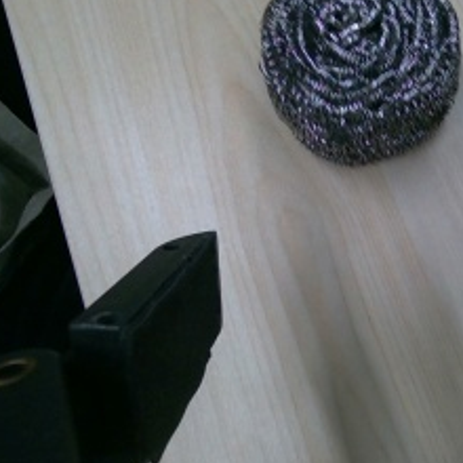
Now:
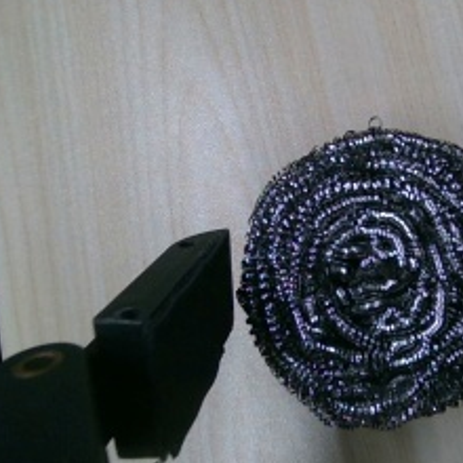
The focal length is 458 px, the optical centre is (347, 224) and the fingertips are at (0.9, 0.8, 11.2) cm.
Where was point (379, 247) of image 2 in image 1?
[353, 8]
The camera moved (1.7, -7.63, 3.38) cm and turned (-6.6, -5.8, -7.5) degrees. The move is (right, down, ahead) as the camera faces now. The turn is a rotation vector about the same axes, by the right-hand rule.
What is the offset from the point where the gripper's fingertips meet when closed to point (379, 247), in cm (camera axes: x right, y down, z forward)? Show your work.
Match in image 1: (353, 8)
Lens distortion: small
Without the rotation = (353, 8) rotated by (6.6, 5.8, 7.5) degrees = (435, -57)
Shift in y = -57 − 247 = -304 px
Pixels from centre = -57 − 224 = -281 px
Depth = (focal length × move down − pixels from centre × move ahead) ÷ shift = (458 × (-7.63) − (-281) × 3.38) ÷ (-304) = (-3494.54 − (-949.78)) ÷ (-304) = -2544.76 ÷ (-304) = 8.4 cm
Right of the camera = (x − centre x) × depth ÷ focal length = (379 − 347) × 8.4 ÷ 458 = 0.6 cm
Down from the camera = (y − centre y) × depth ÷ focal length = (247 − 224) × 8.4 ÷ 458 = 0.4 cm
From the fingertips = (right, down, depth) − fingertips = (0.6, 0.4, 8.4) − (0.9, 0.8, 11.2) = (-0.3, -0.4, -2.8) cm
Between the fingers? maybe
